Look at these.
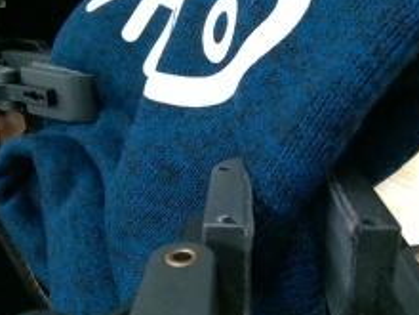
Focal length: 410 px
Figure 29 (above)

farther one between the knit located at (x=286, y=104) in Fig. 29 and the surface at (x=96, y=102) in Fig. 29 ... surface at (x=96, y=102) in Fig. 29
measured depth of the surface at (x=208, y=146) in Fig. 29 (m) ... 0.123
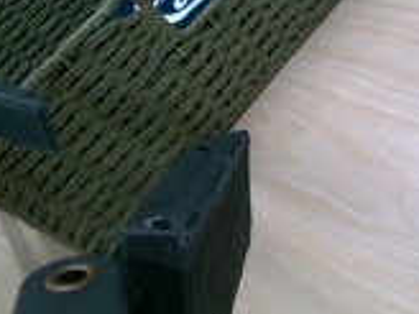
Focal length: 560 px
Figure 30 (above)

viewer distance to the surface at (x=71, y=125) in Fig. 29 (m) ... 0.211
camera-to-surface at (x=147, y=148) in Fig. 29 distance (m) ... 0.144
